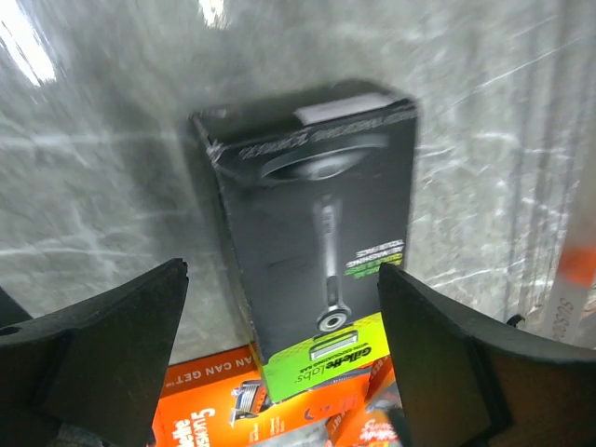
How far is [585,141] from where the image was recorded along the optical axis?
308 millimetres

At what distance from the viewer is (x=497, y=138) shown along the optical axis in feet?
0.878

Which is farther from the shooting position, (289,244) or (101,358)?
(289,244)

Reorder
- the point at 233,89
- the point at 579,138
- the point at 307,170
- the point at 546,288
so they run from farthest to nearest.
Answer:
the point at 546,288 > the point at 579,138 > the point at 233,89 > the point at 307,170

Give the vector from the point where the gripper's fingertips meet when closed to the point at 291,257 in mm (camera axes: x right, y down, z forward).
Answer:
(4, -2, 32)

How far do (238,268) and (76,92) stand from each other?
106 millimetres

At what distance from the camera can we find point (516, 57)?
23.6 cm

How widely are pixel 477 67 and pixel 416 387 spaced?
0.688ft

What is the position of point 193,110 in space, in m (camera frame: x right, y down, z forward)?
(-0.051, -0.057, 0.180)

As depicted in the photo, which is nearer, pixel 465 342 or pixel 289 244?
pixel 465 342

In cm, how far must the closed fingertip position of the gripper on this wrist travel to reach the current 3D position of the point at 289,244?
2.8

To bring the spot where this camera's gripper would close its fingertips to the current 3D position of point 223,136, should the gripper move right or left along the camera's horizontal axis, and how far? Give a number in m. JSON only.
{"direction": "left", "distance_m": 0.024}

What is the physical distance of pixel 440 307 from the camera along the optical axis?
94 millimetres

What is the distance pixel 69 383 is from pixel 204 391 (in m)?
0.204

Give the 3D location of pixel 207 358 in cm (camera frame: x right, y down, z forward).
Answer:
(-6.6, 9.8, 26.7)

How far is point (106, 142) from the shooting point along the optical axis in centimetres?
17.3

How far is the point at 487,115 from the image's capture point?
25.3cm

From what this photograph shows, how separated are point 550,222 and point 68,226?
403 mm

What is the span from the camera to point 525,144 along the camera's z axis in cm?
28.3

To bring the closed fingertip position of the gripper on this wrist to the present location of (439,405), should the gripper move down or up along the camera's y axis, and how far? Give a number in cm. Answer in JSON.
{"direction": "down", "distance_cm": 2.4}

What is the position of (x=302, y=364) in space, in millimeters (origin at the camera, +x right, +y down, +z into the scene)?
(3, 88, 232)

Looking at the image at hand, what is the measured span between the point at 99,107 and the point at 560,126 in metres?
0.324

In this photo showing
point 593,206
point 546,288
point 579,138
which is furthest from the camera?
point 546,288

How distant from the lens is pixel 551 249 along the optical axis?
14.99 inches

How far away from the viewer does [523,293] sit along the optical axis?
410 mm

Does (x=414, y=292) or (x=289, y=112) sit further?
(x=289, y=112)

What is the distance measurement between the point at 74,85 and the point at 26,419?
0.464 ft
